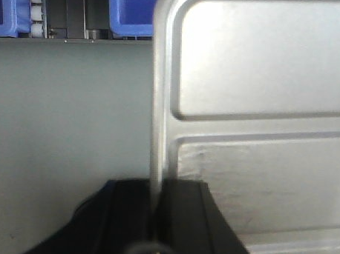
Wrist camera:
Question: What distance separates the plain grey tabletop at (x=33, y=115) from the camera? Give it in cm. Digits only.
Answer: 91.1

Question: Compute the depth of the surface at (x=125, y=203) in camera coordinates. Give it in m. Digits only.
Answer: 0.098

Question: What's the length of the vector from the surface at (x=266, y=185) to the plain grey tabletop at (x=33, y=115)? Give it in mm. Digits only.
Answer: 864

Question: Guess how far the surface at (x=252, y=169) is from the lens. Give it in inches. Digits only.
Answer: 5.3

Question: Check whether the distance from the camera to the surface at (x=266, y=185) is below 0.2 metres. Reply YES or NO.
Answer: YES.

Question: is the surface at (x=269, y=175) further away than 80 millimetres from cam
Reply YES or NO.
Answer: YES.

